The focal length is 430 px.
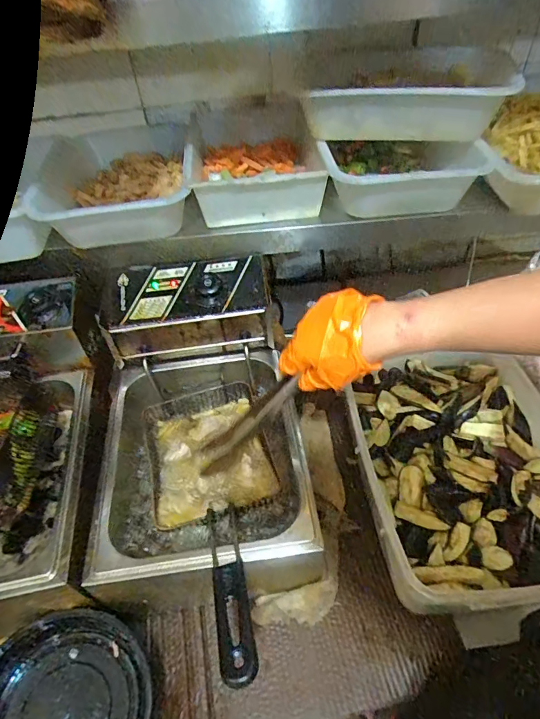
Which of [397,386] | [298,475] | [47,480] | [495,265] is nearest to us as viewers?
[298,475]

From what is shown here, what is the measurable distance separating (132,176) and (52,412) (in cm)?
45.5

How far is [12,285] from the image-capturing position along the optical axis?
27.09 inches

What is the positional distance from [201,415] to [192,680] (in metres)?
0.368

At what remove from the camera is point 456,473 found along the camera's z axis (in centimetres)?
62.9

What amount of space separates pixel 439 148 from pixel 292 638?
0.842m

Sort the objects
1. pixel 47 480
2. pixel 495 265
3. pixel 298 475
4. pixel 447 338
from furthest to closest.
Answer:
pixel 495 265 > pixel 47 480 > pixel 298 475 > pixel 447 338

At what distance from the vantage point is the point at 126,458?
688 mm

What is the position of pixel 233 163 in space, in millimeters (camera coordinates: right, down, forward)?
(-73, -388, 843)

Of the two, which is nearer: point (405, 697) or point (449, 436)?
point (405, 697)

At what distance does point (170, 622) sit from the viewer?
58.8 centimetres

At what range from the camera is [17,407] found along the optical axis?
698 millimetres

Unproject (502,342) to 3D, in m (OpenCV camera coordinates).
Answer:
(0.207, -0.015, 0.380)

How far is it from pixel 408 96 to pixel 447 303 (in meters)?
0.418

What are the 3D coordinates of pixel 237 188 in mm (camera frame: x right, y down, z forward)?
(-50, -267, 666)

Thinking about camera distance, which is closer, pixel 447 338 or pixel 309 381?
pixel 447 338

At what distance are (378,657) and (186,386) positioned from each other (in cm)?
48.0

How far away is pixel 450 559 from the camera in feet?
1.859

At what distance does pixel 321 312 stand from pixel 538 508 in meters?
0.430

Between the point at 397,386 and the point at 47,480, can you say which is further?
the point at 397,386

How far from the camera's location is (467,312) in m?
0.374

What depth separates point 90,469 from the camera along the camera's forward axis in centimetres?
59.4

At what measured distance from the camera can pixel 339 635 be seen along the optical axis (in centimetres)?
57.0
